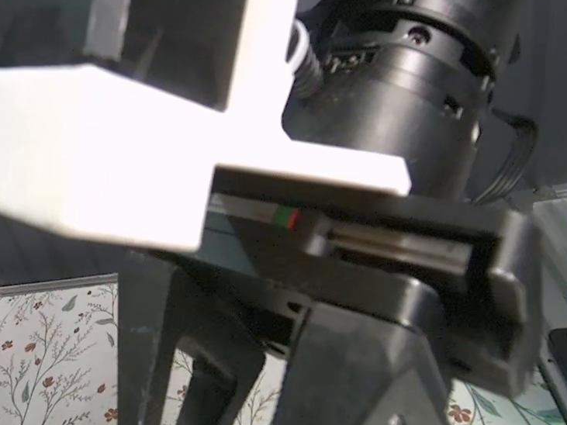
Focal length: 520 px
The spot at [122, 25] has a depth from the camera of 2.3 inches.
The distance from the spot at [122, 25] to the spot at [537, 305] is 4.1 inches.
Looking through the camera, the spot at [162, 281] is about 5.5 inches away.
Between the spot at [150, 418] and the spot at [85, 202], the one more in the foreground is the spot at [85, 202].
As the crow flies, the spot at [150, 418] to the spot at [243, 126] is 3.4 inches.
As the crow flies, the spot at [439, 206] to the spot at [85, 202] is 3.2 inches.
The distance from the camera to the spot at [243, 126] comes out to 3.5 inches.
